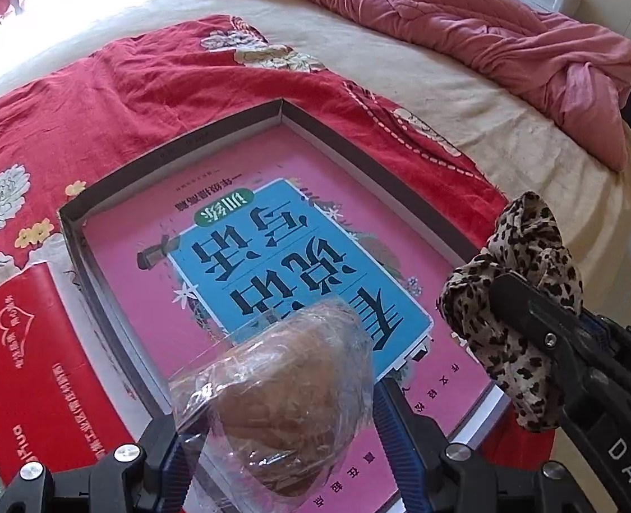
Estimate the camera's range to the pink quilt seen at (438, 16). Report lengths in cm. Roughly is fine. Return JSON.
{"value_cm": 49}
Out of the cloth seen at (471, 298) and the grey-rimmed shallow box seen at (186, 145), which one is the farther away? Return JSON.
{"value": "grey-rimmed shallow box"}
Of the two, the red pack seen at (35, 370) and the spot at pixel (436, 478), which one is farther back? Return JSON.
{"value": "red pack seen at (35, 370)"}
Give me the range from the camera to the spot at pixel (408, 372). Report lengths in cm. Roughly is fine. Return JSON.
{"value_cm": 20}
